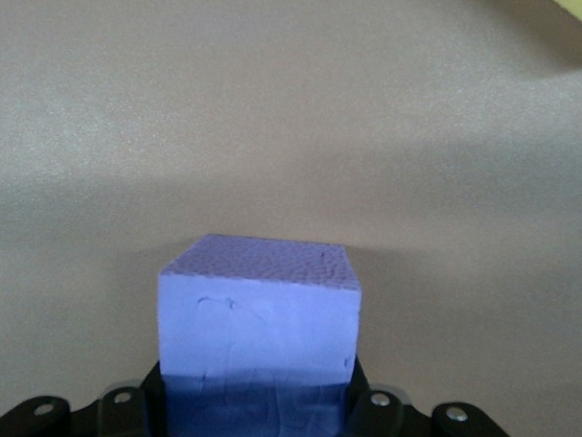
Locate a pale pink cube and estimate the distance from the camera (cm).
I don't see the pale pink cube anywhere in the frame.
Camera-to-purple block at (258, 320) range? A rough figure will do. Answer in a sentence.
The z-distance from the camera to the purple block at (258, 320) is 11 centimetres.
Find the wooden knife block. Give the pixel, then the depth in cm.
This photo doesn't show any wooden knife block.
